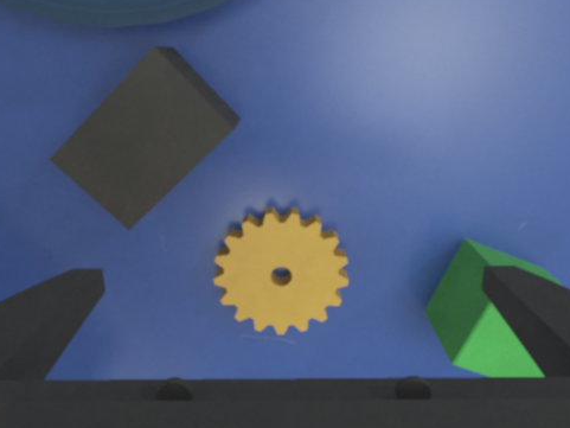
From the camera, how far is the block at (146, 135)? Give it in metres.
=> Around 0.145 m.
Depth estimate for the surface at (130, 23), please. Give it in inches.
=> Around 5.4 in.
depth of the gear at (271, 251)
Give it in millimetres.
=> Around 176 mm.
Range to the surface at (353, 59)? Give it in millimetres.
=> Around 160 mm.
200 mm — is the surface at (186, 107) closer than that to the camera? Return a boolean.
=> True
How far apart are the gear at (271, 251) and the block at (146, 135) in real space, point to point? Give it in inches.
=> Around 2.5 in.
